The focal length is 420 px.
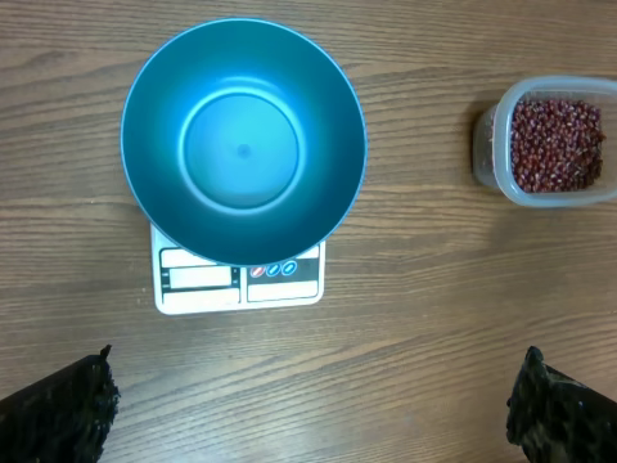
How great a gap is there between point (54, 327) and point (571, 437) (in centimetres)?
39.7

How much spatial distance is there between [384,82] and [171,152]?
0.22 meters

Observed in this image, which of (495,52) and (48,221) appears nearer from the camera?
(48,221)

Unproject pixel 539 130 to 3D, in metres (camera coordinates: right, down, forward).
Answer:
(0.225, -0.099, 0.399)

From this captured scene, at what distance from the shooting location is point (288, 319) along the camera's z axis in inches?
16.33

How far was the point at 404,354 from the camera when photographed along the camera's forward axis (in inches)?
17.74

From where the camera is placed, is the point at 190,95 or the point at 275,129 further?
the point at 275,129

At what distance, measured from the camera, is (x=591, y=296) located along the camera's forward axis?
50.3 cm

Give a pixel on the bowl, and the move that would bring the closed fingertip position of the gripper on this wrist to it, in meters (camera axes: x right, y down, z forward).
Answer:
[243,135], offset (-0.055, -0.113, 0.252)

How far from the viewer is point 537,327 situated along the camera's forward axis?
19.25 inches

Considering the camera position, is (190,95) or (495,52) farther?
(495,52)

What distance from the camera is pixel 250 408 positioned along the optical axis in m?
0.42

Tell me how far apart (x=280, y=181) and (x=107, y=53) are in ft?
0.59

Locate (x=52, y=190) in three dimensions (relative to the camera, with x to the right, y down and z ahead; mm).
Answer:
(-214, -34, 353)

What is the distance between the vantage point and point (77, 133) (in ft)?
1.16

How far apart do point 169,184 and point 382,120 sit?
0.21m

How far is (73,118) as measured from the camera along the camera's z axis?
35.0cm

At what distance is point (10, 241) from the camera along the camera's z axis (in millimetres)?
350

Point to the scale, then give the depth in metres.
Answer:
[238, 277], 0.380 metres
